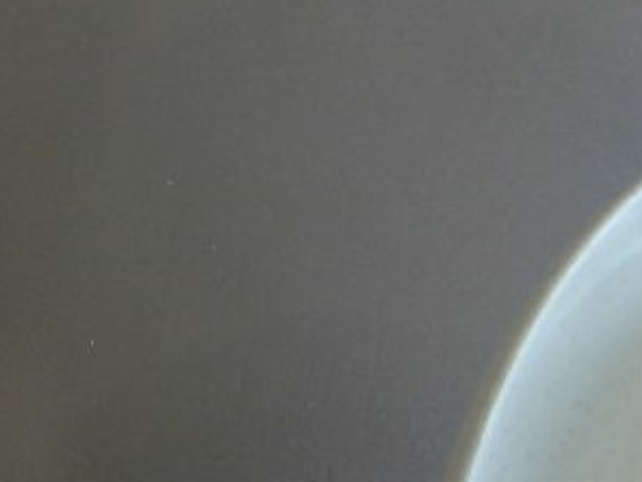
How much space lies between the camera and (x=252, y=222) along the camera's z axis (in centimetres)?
26.2

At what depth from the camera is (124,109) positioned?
9.85 inches

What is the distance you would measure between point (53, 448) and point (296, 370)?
62 millimetres

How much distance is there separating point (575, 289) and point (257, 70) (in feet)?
0.394

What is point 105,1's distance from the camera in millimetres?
250

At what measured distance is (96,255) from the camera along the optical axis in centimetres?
24.5

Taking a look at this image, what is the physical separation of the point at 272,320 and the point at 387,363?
35 mm

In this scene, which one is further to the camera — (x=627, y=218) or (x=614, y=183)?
(x=614, y=183)

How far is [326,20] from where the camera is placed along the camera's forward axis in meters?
0.274

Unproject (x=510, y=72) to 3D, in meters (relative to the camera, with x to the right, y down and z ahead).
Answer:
(0.057, -0.050, 0.298)

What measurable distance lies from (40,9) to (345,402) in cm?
12.6

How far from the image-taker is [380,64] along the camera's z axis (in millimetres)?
280

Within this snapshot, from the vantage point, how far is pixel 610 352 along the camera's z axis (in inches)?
7.10

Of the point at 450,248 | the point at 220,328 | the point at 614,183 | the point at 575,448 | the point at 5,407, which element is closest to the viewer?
the point at 575,448

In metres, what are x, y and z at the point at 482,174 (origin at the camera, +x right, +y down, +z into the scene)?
(0.047, -0.019, 0.291)

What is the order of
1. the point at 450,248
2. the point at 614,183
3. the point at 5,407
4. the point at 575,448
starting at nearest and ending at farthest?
the point at 575,448
the point at 5,407
the point at 450,248
the point at 614,183

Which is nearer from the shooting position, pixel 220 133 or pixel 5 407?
pixel 5 407

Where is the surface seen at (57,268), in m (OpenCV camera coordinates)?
(-0.062, 0.006, 0.241)

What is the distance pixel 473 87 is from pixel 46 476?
156 millimetres

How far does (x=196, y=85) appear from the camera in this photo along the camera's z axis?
258 mm

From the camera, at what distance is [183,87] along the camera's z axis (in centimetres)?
25.7

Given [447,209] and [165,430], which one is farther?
[447,209]

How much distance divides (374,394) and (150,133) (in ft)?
0.297
